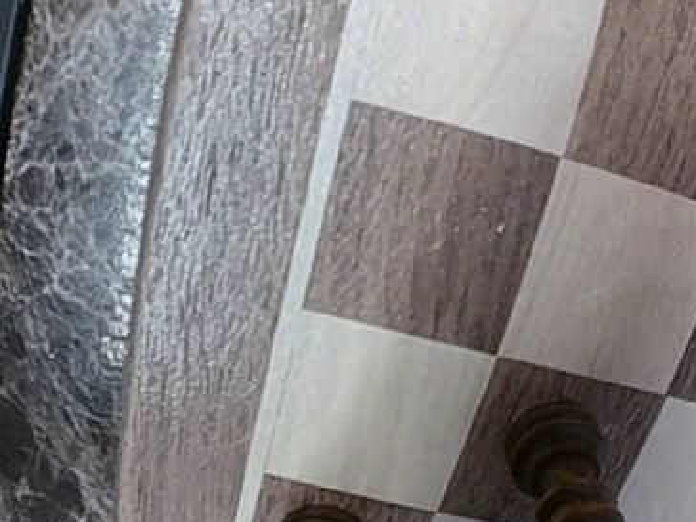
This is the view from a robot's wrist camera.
Estimate the camera's range to the surface at (127, 87).
Answer:
4 inches
i need the depth for the surface at (127, 165)
Answer:
5 inches
Is the surface at (241, 484) or the surface at (589, 54) the nearer one?
Answer:
the surface at (589, 54)
What's the camera's distance to the surface at (111, 285)?
Answer:
5 inches
Guess how far the surface at (62, 287) is from the lens.
Answer:
5 inches
